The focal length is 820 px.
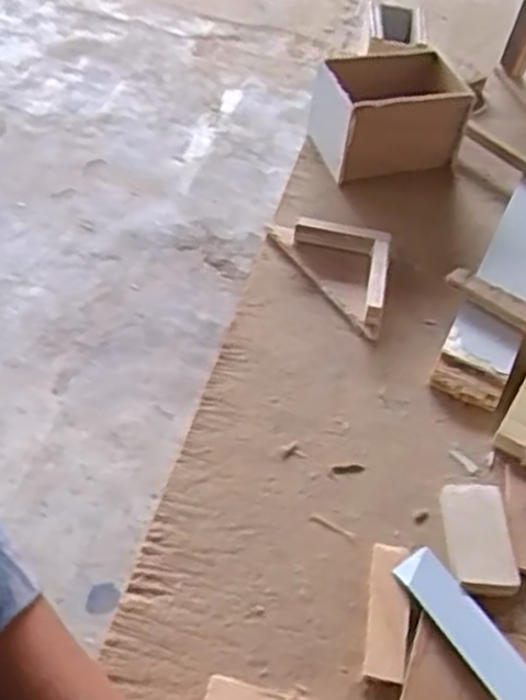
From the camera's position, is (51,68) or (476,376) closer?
(476,376)

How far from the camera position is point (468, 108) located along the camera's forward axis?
25.65 inches

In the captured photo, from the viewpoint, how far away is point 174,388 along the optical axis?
148.3 cm

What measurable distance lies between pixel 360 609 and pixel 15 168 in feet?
5.351

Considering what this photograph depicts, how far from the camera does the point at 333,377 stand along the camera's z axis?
0.538 meters

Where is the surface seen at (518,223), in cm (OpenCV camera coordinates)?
(20.7, -10.2, 65.4)

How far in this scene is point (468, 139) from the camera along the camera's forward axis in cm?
69.8

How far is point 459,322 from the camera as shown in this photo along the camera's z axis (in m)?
0.558

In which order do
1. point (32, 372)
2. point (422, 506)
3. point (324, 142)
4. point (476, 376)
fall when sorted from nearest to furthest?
point (422, 506)
point (476, 376)
point (324, 142)
point (32, 372)

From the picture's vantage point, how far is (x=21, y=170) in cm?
184.5

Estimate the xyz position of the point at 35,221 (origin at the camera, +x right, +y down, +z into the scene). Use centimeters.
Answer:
(-48.1, -27.4, 173.5)

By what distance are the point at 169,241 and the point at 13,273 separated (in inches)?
12.85

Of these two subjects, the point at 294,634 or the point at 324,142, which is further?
the point at 324,142

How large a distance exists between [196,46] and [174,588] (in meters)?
2.036

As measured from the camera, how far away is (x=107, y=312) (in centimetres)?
159.1

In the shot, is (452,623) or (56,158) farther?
(56,158)

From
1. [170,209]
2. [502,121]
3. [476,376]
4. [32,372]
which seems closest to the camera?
[476,376]

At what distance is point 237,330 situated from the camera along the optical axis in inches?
21.94

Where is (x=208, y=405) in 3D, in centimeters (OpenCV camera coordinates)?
(-3.5, 3.5, 51.9)

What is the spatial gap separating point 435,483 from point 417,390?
7.1 centimetres

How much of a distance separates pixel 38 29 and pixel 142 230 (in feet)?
2.790

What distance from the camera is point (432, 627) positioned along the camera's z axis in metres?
0.420

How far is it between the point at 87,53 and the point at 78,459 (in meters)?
1.309
